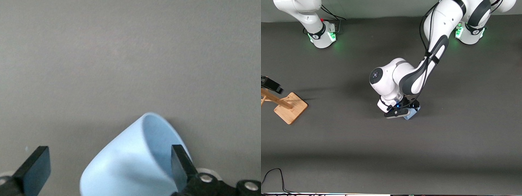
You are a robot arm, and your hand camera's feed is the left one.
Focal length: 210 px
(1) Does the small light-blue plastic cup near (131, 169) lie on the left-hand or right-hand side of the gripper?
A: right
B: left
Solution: A
